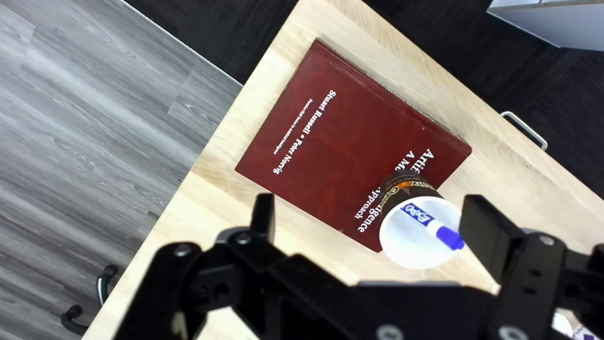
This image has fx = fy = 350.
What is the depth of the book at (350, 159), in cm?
46.7
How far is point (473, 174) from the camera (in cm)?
49.0
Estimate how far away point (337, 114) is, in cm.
42.8
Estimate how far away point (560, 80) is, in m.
1.27
